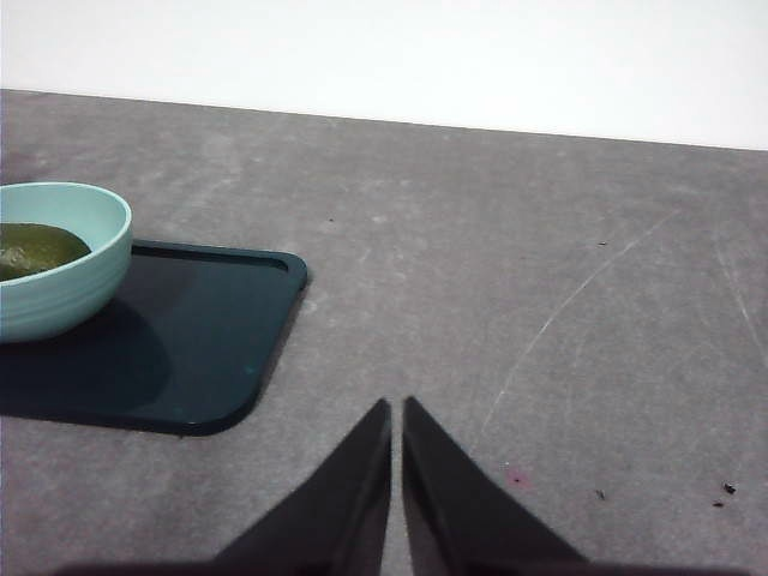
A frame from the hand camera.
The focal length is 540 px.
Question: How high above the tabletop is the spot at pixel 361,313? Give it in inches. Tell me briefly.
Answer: Measured up from the tabletop, the spot at pixel 361,313 is at 0.0 inches.

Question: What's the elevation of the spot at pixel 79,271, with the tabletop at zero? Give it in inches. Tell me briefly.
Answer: Measured up from the tabletop, the spot at pixel 79,271 is at 2.1 inches.

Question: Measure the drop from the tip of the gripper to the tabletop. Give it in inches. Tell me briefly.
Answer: The tool tip's height over the tabletop is 4.5 inches.

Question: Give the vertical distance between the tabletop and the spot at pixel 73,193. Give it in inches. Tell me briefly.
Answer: Measured up from the tabletop, the spot at pixel 73,193 is at 2.1 inches.

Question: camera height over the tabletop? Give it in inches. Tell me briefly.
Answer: The camera is 8.1 inches above the tabletop.

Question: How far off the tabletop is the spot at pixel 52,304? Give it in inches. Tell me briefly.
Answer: Measured up from the tabletop, the spot at pixel 52,304 is at 1.6 inches.

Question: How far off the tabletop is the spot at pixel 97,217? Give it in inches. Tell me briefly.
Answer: The spot at pixel 97,217 is 1.7 inches above the tabletop.

